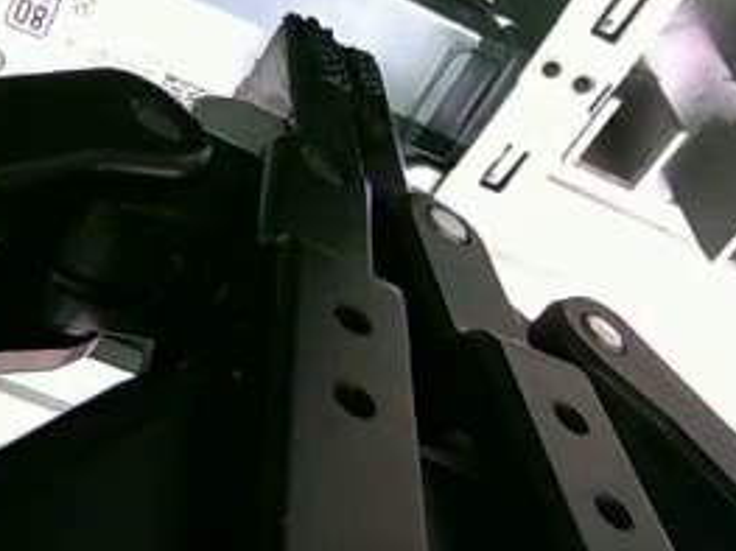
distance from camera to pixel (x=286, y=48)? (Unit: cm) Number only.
15.4
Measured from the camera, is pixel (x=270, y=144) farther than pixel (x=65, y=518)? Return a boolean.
true
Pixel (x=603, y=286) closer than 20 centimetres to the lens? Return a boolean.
false
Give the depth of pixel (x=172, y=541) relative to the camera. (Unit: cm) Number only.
7.7
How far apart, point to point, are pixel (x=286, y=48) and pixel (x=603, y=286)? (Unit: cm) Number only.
33.0
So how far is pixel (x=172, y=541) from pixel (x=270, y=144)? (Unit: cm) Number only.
5.8
